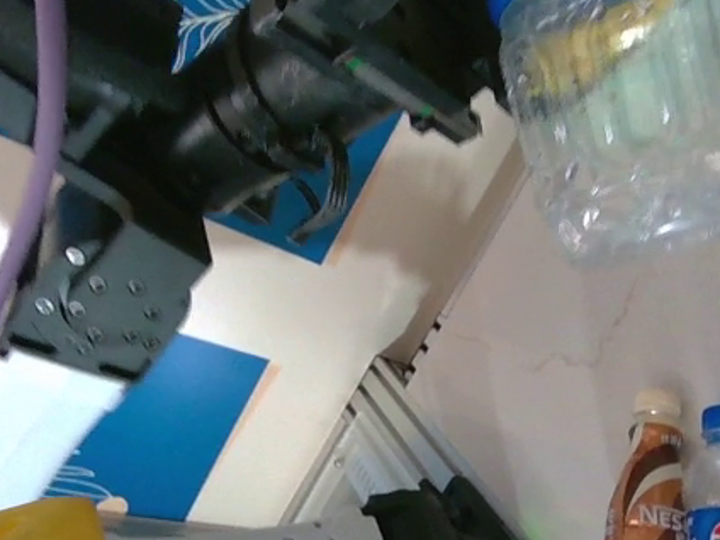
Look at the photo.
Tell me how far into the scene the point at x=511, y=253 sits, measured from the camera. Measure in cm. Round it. Maybe 68 cm.
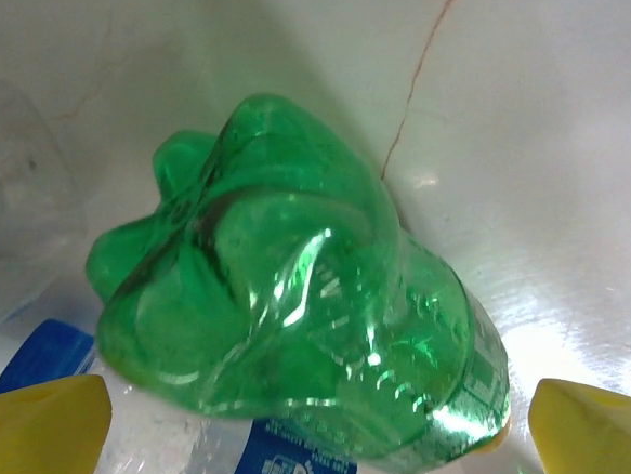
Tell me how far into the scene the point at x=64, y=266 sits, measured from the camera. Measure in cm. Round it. Maybe 13 cm.
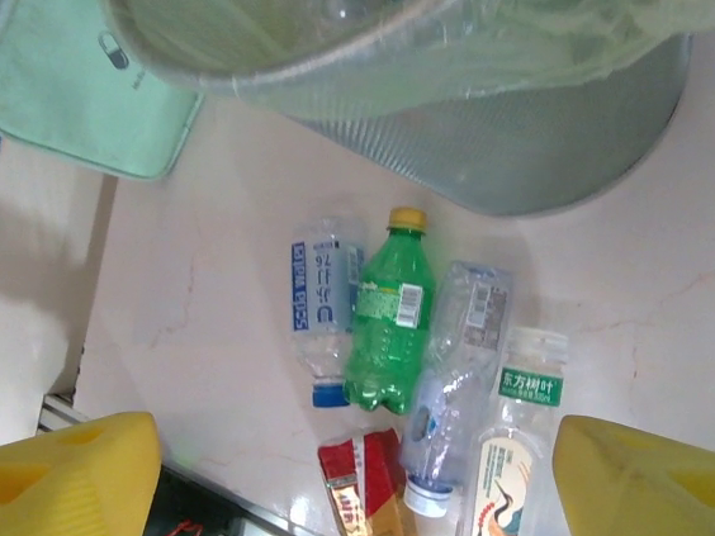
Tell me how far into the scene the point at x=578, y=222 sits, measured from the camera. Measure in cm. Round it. Maybe 37 cm.
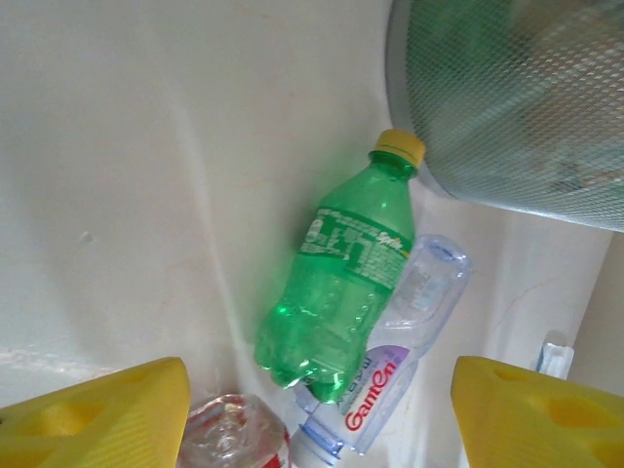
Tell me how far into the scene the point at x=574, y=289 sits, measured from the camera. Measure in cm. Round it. Maybe 60 cm.
